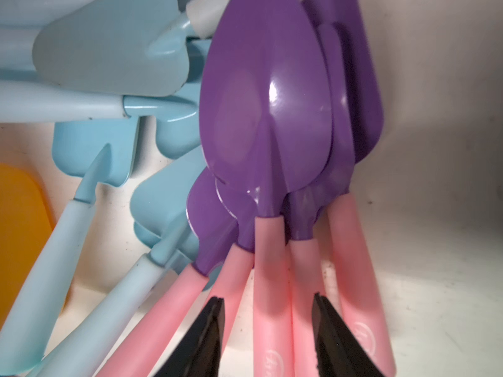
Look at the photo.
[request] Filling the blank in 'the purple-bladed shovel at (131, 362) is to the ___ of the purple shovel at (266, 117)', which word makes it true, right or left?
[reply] left
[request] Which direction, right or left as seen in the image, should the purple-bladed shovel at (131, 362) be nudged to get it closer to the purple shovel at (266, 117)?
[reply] right
